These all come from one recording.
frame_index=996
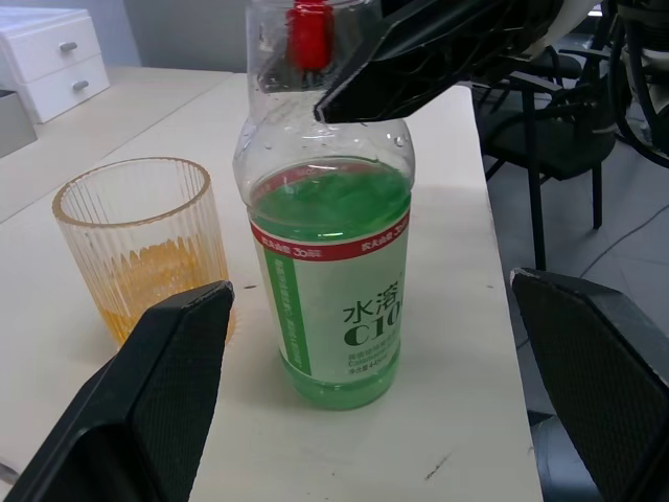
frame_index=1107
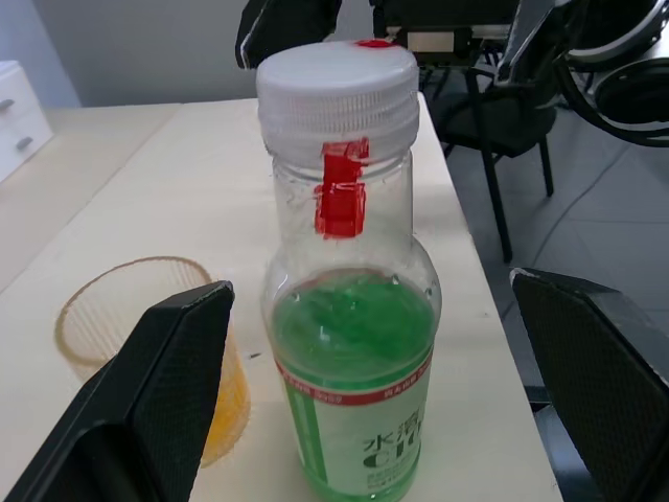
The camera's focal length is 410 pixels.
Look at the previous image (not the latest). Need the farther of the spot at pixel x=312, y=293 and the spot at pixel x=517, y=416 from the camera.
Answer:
spot at pixel x=517, y=416
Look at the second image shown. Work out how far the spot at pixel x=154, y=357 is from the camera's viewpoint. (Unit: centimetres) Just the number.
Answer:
6.4
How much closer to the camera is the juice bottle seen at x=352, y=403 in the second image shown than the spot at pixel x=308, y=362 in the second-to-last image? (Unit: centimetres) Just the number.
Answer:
4.6
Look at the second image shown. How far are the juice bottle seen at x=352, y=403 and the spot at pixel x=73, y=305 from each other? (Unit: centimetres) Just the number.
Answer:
13.7
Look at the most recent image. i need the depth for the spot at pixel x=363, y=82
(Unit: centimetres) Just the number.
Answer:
8.5
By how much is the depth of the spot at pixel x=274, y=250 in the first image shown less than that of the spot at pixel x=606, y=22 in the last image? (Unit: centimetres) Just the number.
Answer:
11.0
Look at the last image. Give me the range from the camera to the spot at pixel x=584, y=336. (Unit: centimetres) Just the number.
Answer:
7.2
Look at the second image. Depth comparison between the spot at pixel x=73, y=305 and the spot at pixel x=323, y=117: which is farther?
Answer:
spot at pixel x=73, y=305
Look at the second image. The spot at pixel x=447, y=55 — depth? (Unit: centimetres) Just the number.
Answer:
15.8
